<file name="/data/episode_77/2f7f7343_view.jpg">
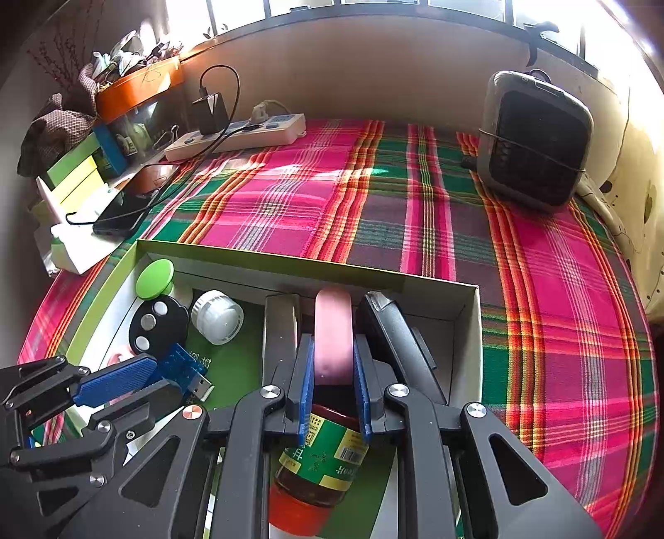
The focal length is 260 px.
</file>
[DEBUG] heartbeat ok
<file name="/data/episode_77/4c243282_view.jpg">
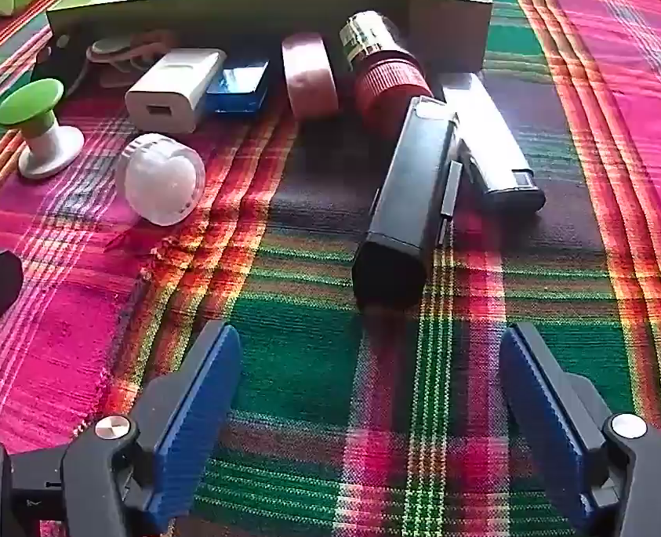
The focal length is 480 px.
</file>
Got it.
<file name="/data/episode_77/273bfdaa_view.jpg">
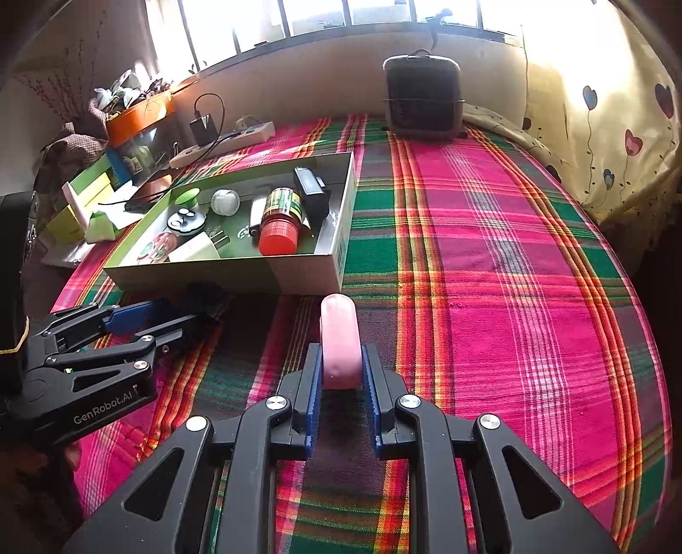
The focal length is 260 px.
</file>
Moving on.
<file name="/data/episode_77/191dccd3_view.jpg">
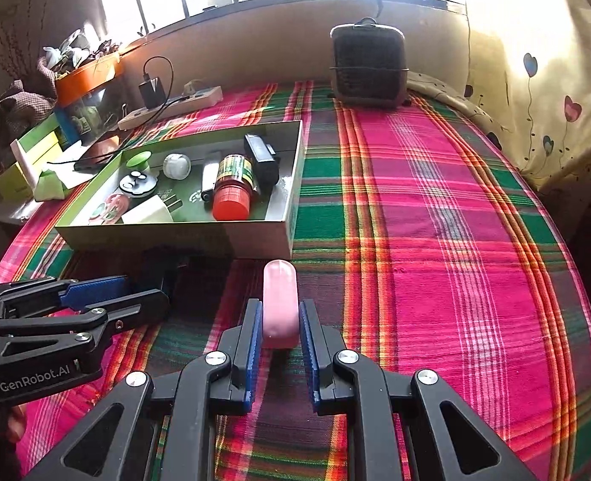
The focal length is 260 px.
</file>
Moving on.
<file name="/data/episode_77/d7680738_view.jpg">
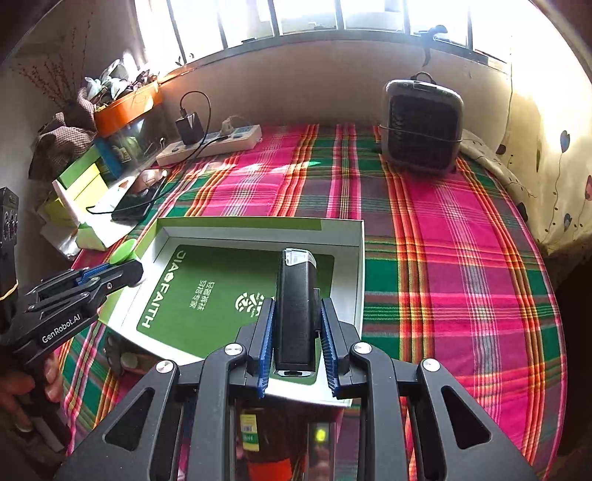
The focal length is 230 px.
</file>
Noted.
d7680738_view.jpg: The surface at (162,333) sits 7.2 inches from the camera.
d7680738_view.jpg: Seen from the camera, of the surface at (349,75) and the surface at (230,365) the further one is the surface at (349,75).
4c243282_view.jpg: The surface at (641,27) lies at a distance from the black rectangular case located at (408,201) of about 10.5 inches.
